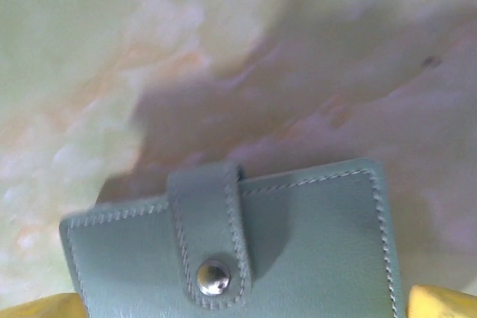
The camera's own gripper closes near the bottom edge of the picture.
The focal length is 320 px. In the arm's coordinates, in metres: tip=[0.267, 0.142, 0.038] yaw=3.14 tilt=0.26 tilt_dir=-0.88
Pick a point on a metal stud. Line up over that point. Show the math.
Metal stud: pixel (213, 277)
Going straight down, the gripper lands at: (247, 295)
Error right in the picture ≈ -0.010 m
Error up in the picture ≈ 0.006 m
Picture right, in the arm's axes = (cos(yaw), sin(yaw)) = (cos(3.14), sin(3.14)) = (-1.000, 0.002)
Picture up, in the arm's axes = (-sin(yaw), cos(yaw)) = (-0.002, -1.000)
Move = error right × picture right + error up × picture up = -0.010 × (-1.000, 0.002) + 0.006 × (-0.002, -1.000) = (0.010, -0.006) m
New position = tip + move = (0.267, 0.142) + (0.010, -0.006) = (0.277, 0.136) m
Length of the move = √(0.010² + (-0.006)²) = 0.012 m
Already lined up (within 0.02 m)? 0.012 < 0.02, so yes
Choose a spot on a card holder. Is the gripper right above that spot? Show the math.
Card holder: pixel (245, 286)
Going straight down, the gripper lands at: (247, 295)
Error right in the picture ≈ -0.001 m
Error up in the picture ≈ 0.003 m
Picture right, in the arm's axes = (cos(yaw), sin(yaw)) = (cos(3.14), sin(3.14)) = (-1.000, 0.002)
Picture up, in the arm's axes = (-sin(yaw), cos(yaw)) = (-0.002, -1.000)
Move = error right × picture right + error up × picture up = -0.001 × (-1.000, 0.002) + 0.003 × (-0.002, -1.000) = (0.001, -0.003) m
New position = tip + move = (0.267, 0.142) + (0.001, -0.003) = (0.268, 0.139) m
Length of the move = √(0.001² + (-0.003)²) = 0.003 m
Lined up (within 0.02 m)? 0.003 < 0.02, so yes
